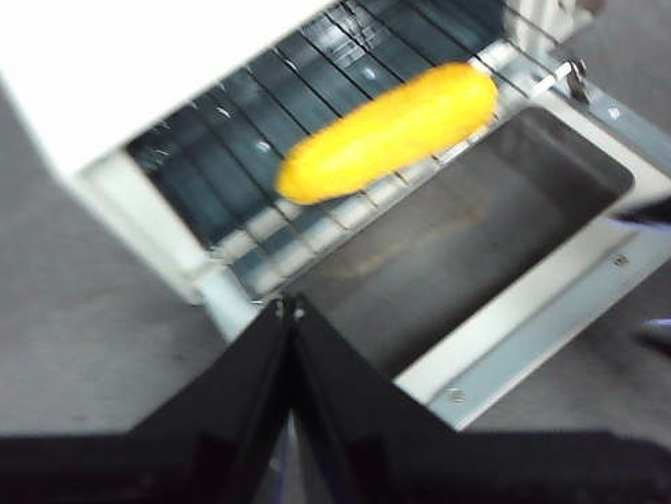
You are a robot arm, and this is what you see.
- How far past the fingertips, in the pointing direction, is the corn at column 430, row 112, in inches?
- around 10.1 in
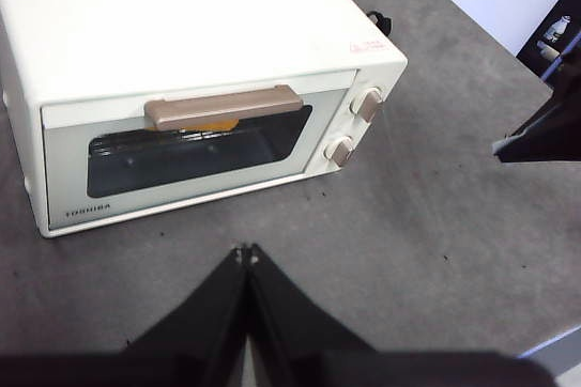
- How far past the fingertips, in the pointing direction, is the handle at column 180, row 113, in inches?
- around 10.0 in
